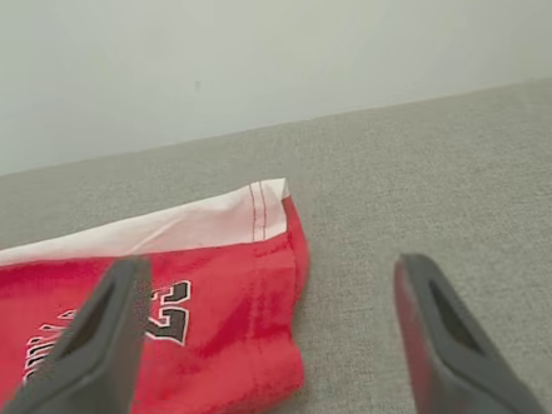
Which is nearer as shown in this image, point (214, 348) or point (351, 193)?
point (214, 348)

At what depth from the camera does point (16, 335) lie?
9.66 inches

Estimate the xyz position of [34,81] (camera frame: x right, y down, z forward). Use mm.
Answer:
(-238, -123, 610)

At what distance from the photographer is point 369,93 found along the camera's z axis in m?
0.605

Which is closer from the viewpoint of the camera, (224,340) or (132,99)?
(224,340)

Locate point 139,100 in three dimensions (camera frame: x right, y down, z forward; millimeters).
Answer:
(-136, -106, 617)

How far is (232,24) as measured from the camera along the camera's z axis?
1.892 feet

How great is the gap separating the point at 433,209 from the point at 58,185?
258mm

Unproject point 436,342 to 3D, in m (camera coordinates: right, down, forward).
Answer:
(0.023, 0.020, 0.088)

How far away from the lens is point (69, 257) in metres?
0.273

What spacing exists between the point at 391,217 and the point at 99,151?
1.387 ft

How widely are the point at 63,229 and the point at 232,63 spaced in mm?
293

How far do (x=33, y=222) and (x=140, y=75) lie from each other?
0.266 m

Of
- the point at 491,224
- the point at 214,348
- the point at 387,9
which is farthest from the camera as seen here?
the point at 387,9

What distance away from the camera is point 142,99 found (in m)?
0.617

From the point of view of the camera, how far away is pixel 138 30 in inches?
22.91

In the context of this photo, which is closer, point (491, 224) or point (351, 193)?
point (491, 224)

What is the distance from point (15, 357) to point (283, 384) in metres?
0.107

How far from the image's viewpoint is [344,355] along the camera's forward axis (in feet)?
0.772

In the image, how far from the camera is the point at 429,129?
0.397m

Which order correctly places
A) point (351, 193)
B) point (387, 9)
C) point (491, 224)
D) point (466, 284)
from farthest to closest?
point (387, 9)
point (351, 193)
point (491, 224)
point (466, 284)

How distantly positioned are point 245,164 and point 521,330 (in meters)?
0.212

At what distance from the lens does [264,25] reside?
57.6 centimetres
